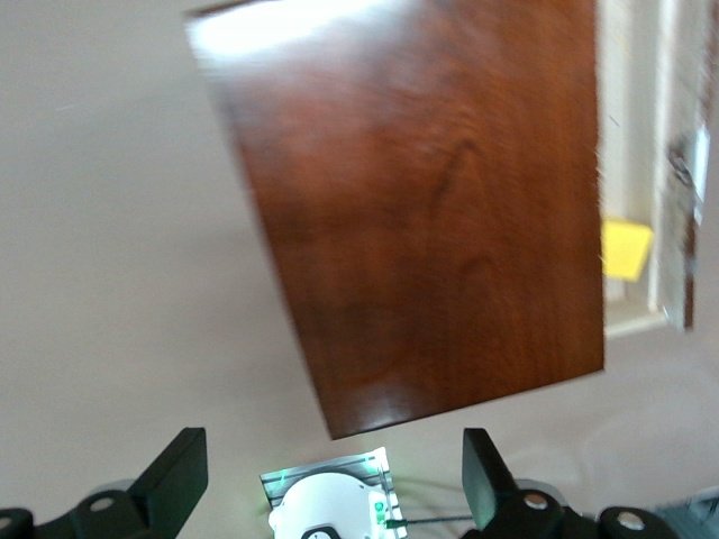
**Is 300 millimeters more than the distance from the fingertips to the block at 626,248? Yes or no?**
No

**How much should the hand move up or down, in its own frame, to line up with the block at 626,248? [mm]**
Move 65 millimeters up.

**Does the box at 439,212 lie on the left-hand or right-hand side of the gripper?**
Going by the photo, right.

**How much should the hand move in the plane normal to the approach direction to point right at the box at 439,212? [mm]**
It's 67 millimeters right and 93 millimeters up.

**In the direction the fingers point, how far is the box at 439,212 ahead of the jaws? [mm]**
166 millimeters more.

